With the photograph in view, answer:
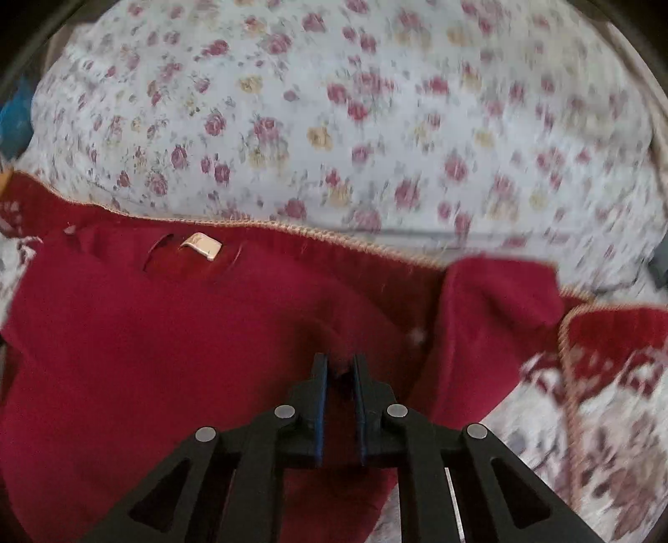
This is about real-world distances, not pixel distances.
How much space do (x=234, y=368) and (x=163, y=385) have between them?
0.048 meters

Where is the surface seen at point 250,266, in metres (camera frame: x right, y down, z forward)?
(-0.073, -0.026, 0.209)

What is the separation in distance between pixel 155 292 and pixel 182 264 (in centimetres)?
4.7

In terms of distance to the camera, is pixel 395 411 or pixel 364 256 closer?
pixel 395 411

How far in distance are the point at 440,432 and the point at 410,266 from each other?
21.7cm

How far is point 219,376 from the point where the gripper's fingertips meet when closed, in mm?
72

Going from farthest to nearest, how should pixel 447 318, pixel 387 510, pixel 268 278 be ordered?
pixel 268 278 → pixel 447 318 → pixel 387 510

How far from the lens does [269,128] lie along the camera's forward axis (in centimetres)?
21.2

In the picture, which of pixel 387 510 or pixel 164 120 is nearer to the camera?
pixel 387 510

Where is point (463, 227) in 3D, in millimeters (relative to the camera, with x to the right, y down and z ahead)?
(134, -73, 242)

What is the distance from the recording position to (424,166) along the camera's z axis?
0.221 m

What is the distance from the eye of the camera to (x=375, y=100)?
7.91 inches

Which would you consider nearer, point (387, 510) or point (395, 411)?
point (395, 411)

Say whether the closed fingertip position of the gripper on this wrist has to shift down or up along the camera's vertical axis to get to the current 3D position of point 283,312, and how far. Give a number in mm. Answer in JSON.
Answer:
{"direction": "up", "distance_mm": 25}

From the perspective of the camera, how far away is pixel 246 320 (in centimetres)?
17.5

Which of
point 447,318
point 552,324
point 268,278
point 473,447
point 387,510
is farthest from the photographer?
point 552,324

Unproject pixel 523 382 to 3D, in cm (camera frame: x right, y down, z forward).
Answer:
(18.6, 8.5, 19.6)

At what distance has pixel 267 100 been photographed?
19.9 cm

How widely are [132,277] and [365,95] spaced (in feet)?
0.903

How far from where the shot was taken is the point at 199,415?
118mm

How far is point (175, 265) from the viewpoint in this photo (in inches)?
7.90

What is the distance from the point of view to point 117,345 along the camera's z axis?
0.124m

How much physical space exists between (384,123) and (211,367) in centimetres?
25.6

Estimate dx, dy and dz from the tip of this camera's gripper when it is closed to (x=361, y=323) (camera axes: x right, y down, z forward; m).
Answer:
(0.018, -0.016, 0.064)

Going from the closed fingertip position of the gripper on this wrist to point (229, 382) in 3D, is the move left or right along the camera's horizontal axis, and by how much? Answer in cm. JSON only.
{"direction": "left", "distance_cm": 6.4}

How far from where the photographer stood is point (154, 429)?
0.335 feet
